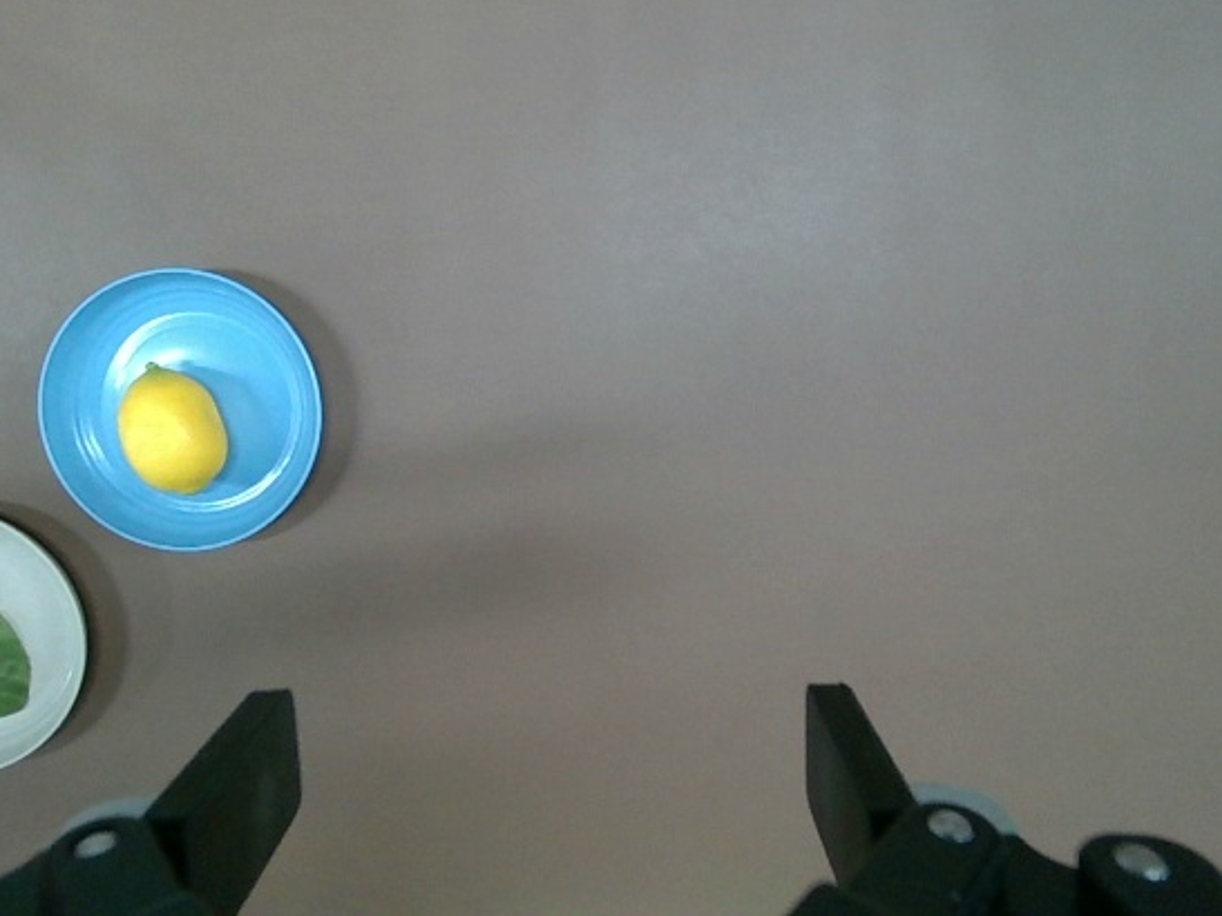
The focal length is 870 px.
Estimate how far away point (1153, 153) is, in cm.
60.6
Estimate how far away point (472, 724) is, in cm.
64.2
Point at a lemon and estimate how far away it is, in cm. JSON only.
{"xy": [170, 425], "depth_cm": 56.2}
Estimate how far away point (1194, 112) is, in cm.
60.3
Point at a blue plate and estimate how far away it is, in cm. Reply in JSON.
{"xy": [195, 322], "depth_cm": 60.8}
